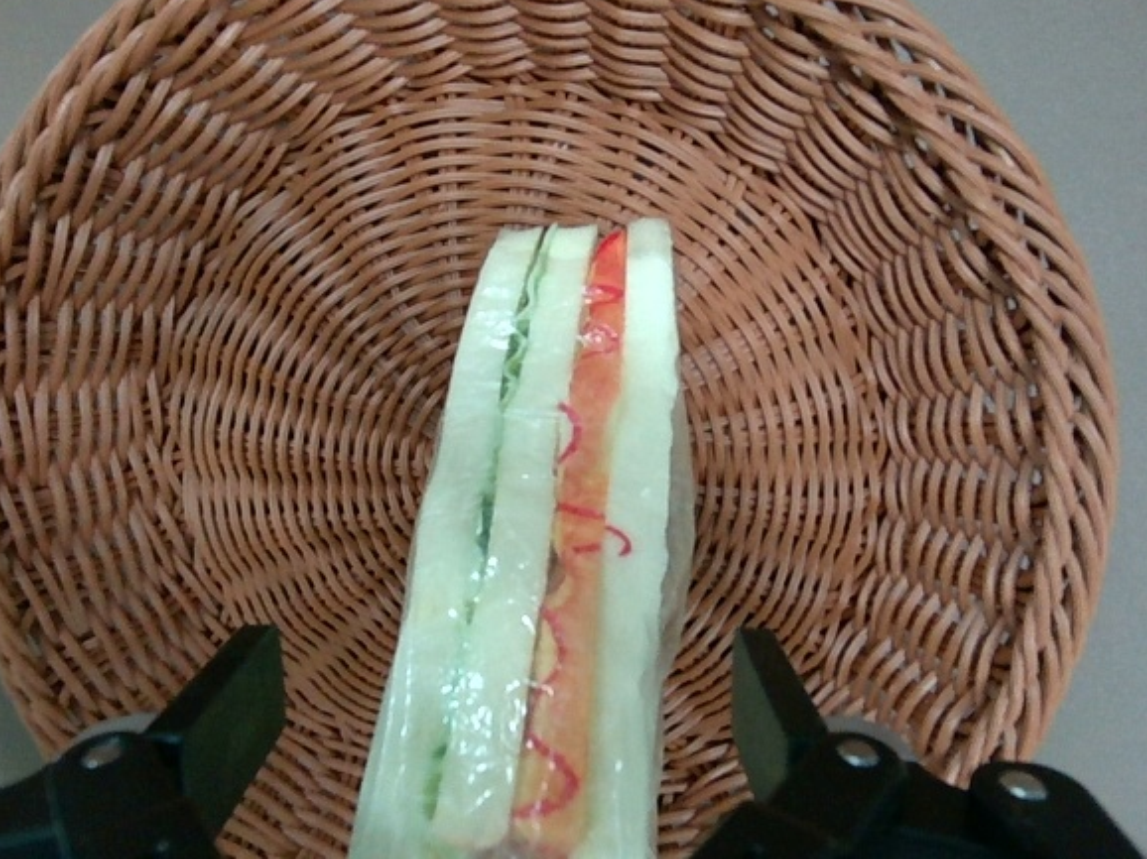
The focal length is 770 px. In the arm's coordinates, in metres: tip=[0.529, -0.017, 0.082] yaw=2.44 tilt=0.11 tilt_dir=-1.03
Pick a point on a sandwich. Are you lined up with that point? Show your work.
Sandwich: at (548, 562)
Where the gripper would land: (513, 639)
Gap right in the picture: about 0.010 m
Gap up in the picture: about 0.024 m
Picture right, in the arm's axes = (cos(yaw), sin(yaw)) = (cos(2.44), sin(2.44)) = (-0.764, 0.645)
Picture up, in the arm's axes = (-sin(yaw), cos(yaw)) = (-0.645, -0.764)
Move = gap right * picture right + gap up * picture up = 0.010 * (-0.764, 0.645) + 0.024 * (-0.645, -0.764) = (-0.023, -0.012) m
Goal = tip + move = (0.529, -0.017) + (-0.023, -0.012) = (0.506, -0.029) m
Distance to move = sqrt((-0.023)^2 + (-0.012)^2) = 0.026 m
Lined up (within 0.02 m)? 0.026 >= 0.02, so no
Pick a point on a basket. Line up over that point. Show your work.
Basket: at (169, 401)
Where the gripper would land: (513, 639)
Gap right in the picture: about -0.121 m
Gap up in the picture: about 0.041 m
Picture right, in the arm's axes = (cos(yaw), sin(yaw)) = (cos(2.44), sin(2.44)) = (-0.764, 0.645)
Picture up, in the arm's axes = (-sin(yaw), cos(yaw)) = (-0.645, -0.764)
Move = gap right * picture right + gap up * picture up = -0.121 * (-0.764, 0.645) + 0.041 * (-0.645, -0.764) = (0.066, -0.109) m
Goal = tip + move = (0.529, -0.017) + (0.066, -0.109) = (0.595, -0.126) m
Distance to move = sqrt(0.066^2 + (-0.109)^2) = 0.127 m
Lined up before moving (within 0.02 m)? 0.127 >= 0.02, so no
